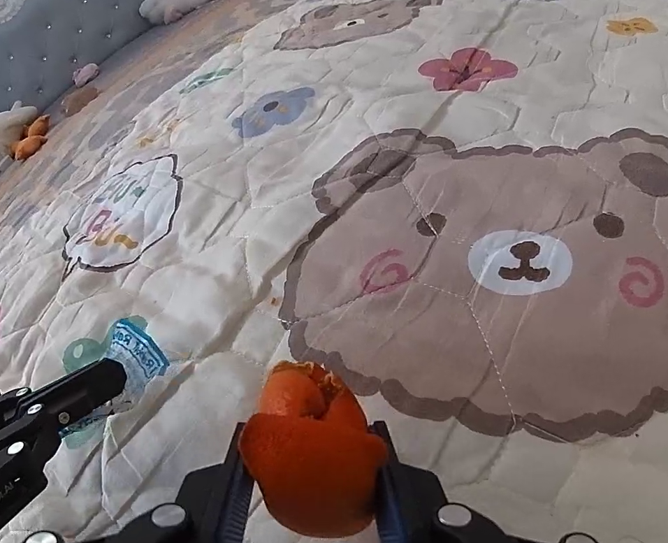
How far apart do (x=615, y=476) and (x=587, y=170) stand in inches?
6.15

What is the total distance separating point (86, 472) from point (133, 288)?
13.5 cm

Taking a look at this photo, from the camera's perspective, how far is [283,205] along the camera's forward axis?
26.4 cm

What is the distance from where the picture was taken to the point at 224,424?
0.18 metres

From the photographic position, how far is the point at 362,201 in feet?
0.79

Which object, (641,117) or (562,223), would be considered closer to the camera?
(562,223)

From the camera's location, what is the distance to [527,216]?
0.19 m

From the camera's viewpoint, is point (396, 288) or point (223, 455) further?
point (396, 288)

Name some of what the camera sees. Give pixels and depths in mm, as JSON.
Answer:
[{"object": "orange peel", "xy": [312, 466], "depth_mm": 94}, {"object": "bed cover", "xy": [518, 165], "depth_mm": 220}, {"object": "wrapper", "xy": [139, 358], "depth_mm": 185}, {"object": "grey headboard", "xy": [17, 47], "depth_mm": 1248}]

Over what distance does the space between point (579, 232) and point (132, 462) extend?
9.47 inches

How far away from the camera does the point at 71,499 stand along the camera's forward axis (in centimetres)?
17.6

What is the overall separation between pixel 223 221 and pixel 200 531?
235 millimetres

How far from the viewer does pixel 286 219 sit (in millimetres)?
254

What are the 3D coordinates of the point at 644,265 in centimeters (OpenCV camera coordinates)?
(13.5, -0.7, 15.1)

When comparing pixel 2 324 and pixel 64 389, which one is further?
pixel 2 324

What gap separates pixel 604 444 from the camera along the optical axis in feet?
0.39

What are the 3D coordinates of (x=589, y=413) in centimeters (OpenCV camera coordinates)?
(9.2, 4.7, 12.8)

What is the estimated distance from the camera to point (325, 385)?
0.13 meters
